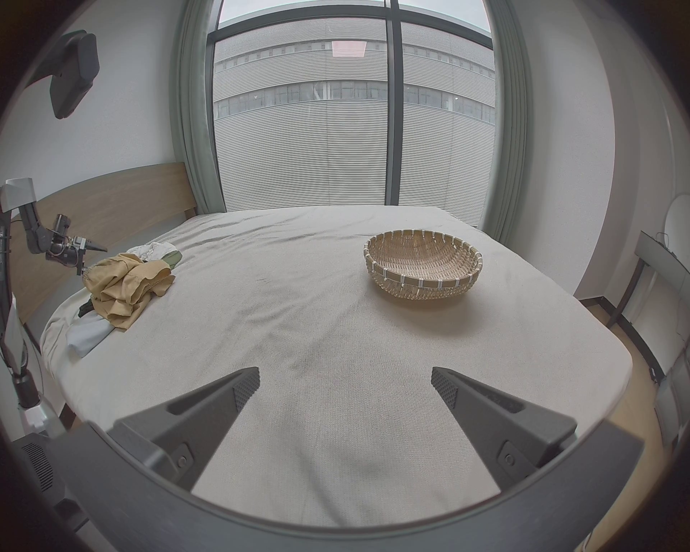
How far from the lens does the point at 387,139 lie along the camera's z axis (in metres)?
1.18

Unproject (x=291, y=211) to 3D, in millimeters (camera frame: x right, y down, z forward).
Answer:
(-340, -427, 1143)

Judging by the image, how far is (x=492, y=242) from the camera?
2.138 ft

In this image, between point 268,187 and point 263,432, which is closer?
point 263,432

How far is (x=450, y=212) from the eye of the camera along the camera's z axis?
138.2 cm

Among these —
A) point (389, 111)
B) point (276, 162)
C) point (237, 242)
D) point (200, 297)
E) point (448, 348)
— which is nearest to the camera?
point (448, 348)

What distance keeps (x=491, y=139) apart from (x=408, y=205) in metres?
0.93

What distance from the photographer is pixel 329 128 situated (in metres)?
1.15

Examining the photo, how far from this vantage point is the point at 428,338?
27.9cm

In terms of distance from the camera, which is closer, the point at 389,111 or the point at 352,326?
the point at 352,326

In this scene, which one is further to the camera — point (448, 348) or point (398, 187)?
point (398, 187)

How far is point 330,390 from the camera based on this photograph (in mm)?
216

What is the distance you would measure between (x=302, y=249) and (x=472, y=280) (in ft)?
1.60

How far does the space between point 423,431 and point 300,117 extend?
1697mm

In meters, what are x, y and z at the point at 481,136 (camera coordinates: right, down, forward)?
(1.085, -1.108, 1.026)

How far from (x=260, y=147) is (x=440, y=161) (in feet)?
4.54

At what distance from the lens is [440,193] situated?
1301mm

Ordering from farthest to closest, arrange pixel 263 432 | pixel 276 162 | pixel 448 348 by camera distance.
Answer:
pixel 276 162 → pixel 448 348 → pixel 263 432

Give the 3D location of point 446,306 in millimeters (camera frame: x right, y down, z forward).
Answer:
(206, 57, 344)

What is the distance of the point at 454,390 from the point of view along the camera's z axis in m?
0.07

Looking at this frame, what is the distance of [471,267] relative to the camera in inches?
14.35

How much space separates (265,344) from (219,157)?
5.555 ft

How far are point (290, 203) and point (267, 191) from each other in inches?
8.34
